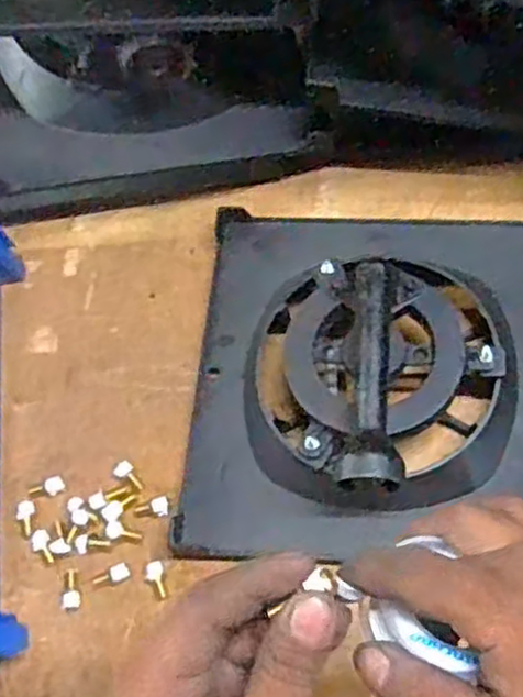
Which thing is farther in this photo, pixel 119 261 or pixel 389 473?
pixel 119 261

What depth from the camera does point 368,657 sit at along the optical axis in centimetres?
27.6

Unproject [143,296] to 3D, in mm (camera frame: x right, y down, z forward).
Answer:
(-101, -45, 713)

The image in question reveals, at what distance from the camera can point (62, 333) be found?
71.6 cm

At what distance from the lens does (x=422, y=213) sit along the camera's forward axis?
700mm

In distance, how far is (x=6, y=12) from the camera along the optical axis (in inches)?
23.91

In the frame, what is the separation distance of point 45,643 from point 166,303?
11.39 inches

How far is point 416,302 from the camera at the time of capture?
0.578m

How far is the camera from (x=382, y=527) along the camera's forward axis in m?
0.562

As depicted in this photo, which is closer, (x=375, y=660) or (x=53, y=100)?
(x=375, y=660)

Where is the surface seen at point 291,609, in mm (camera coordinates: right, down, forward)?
(11, 94, 276)

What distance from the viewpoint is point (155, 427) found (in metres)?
0.665

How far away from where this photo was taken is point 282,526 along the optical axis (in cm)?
59.0

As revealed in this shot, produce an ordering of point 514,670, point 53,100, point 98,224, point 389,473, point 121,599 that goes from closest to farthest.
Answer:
point 514,670, point 389,473, point 121,599, point 53,100, point 98,224

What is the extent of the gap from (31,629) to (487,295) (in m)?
0.442

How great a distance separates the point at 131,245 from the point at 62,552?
277mm

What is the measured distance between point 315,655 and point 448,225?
47.1 centimetres

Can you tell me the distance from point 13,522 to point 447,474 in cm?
34.2

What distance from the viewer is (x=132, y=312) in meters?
0.711

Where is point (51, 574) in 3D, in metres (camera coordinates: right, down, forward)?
(-0.158, 0.174, 0.619)

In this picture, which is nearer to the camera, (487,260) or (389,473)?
(389,473)

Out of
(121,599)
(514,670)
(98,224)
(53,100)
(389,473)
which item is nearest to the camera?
(514,670)

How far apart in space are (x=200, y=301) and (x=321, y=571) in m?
0.438
